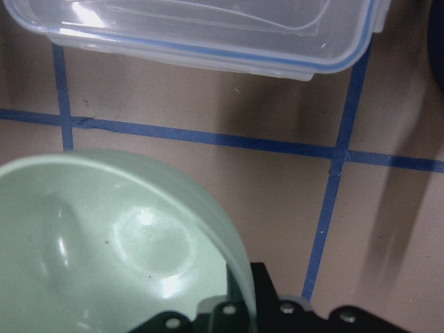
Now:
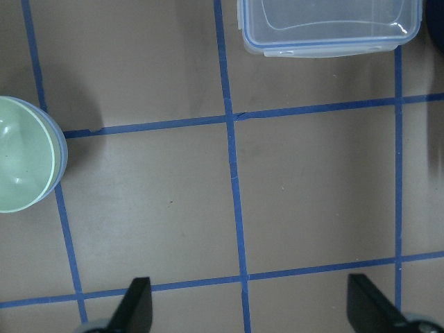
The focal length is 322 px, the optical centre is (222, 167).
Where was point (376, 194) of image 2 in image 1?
[274, 277]
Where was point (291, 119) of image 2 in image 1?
[159, 144]
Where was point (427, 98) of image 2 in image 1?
[392, 161]
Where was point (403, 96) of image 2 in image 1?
[350, 148]
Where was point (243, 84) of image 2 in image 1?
[88, 74]
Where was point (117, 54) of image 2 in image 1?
out of view
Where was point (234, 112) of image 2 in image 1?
[72, 115]
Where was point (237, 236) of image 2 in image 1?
hidden
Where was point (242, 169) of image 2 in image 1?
hidden
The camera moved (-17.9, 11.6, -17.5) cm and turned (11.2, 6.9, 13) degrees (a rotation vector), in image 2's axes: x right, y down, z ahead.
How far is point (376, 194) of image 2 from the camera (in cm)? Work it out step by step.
Same point in image 1: (274, 277)
Lens distortion: small
With the camera's turn undone = (274, 277) rotated by (-11.2, -6.9, -13) degrees = (270, 338)
Shift in y = 338 - 194 = 144 px
Pixels from centre = 338 - 167 = 171 px
Depth = (focal length · move down - pixels from centre · move ahead) / shift = (322 · 11.6 - 171 · (-17.5)) / 144 = (3735.2 - (-2992.5)) / 144 = 6727.7 / 144 = 46.7 cm
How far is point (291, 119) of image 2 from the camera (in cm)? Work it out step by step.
Same point in image 1: (159, 144)
Lens distortion: small
With the camera's turn undone = (159, 144) rotated by (-11.2, -6.9, -13) degrees = (120, 227)
Shift in x = 120 - 291 = -171 px
Pixels from centre = 120 - 222 = -102 px
Depth = (focal length · move right - pixels from centre · move ahead) / shift = (322 · (-17.9) - (-102) · (-17.5)) / (-171) = (-5763.8 - 1785) / (-171) = -7548.8 / (-171) = 44.1 cm
